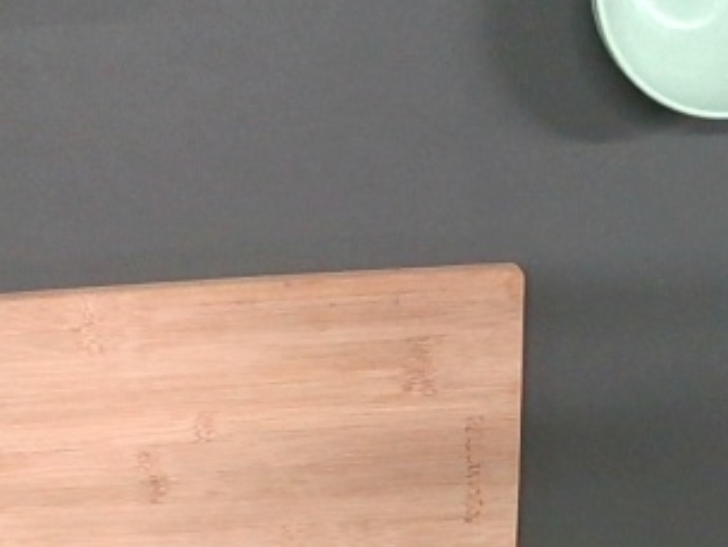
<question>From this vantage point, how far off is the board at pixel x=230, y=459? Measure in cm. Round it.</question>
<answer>52 cm</answer>
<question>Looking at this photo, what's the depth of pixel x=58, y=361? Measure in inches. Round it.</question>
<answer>20 in</answer>
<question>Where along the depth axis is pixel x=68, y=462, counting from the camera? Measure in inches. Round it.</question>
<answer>20 in</answer>
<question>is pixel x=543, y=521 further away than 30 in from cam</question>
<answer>no</answer>
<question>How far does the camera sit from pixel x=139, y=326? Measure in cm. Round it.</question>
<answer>50 cm</answer>
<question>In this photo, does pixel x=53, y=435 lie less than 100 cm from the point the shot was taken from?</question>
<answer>yes</answer>
